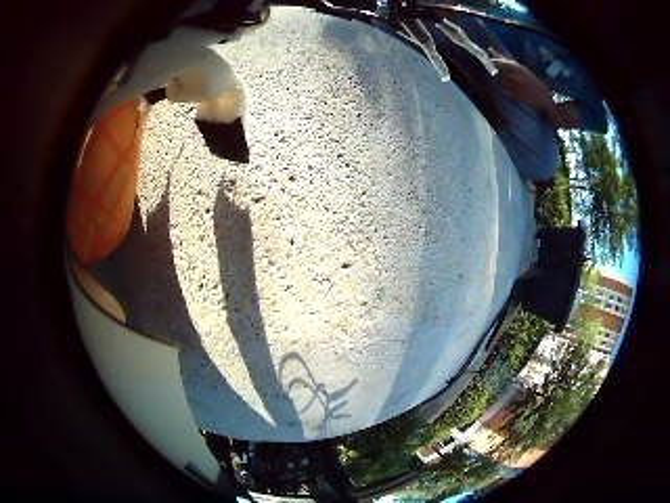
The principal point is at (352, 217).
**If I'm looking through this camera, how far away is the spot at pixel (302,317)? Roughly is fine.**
87 millimetres

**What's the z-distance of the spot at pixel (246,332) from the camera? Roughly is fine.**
73 millimetres

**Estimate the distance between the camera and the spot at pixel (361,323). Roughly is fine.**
103 millimetres

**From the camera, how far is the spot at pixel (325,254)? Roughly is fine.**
88 millimetres

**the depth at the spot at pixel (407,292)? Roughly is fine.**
116 millimetres

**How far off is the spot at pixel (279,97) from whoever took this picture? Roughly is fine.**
68 millimetres

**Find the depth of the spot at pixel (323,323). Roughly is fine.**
92 millimetres

